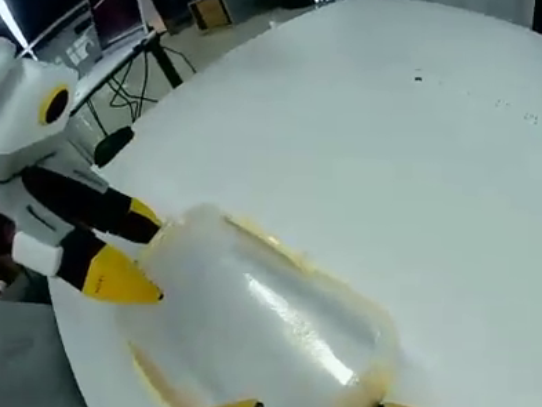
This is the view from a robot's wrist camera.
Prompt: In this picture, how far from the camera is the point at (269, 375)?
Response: Somewhere near 0.159 meters.

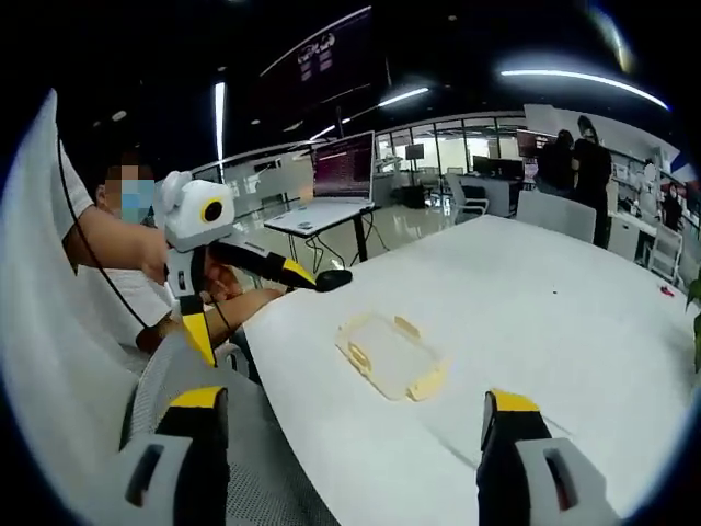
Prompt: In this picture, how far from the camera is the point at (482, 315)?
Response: Somewhere near 0.388 meters.

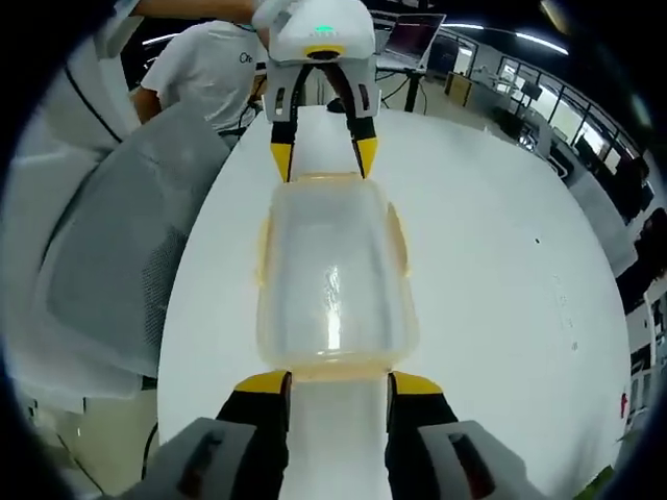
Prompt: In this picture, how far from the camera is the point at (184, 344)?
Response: Somewhere near 0.191 meters.

